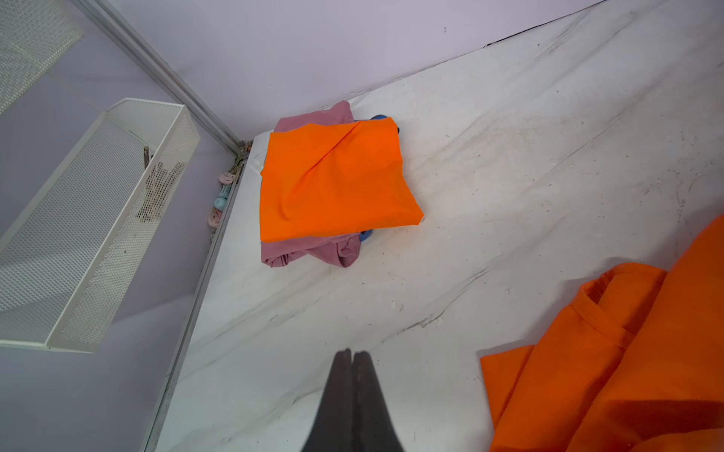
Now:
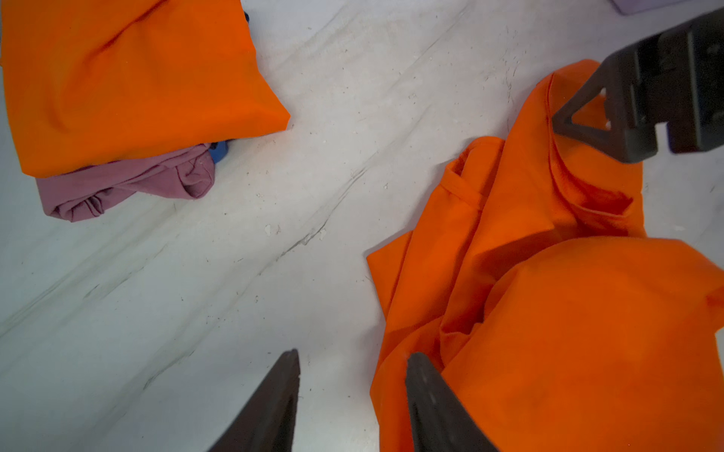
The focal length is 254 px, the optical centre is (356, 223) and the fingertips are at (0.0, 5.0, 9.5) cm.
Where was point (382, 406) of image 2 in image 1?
out of view
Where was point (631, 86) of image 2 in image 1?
out of view
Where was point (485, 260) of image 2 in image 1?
[626, 410]
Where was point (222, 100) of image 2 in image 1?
[375, 203]
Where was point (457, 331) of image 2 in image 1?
out of view
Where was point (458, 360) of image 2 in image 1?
out of view
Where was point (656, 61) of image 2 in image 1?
out of view
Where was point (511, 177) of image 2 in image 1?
[672, 321]
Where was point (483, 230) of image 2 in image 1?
[625, 374]
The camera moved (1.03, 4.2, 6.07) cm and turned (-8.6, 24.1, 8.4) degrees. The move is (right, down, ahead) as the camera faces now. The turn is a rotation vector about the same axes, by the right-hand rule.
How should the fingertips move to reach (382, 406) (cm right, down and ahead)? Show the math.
Match in image 1: out of view, so can't triangulate
Estimated depth ~ 16.8 cm
Right of the camera ~ 1.7 cm
Down from the camera ~ 11.4 cm
Offset = (right, down, depth) - fingertips = (1.7, 11.4, 16.8) - (0.0, 5.0, 9.5) = (1.7, 6.4, 7.3) cm
Between the fingers? no
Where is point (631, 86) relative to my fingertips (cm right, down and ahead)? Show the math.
Match in image 1: out of view, so can't triangulate
Estimated depth ~ 15.2 cm
Right of the camera ~ 16.6 cm
Down from the camera ~ -7.7 cm
Offset = (right, down, depth) - fingertips = (16.6, -7.7, 15.2) - (0.0, 5.0, 9.5) = (16.6, -12.7, 5.7) cm
Between the fingers? no
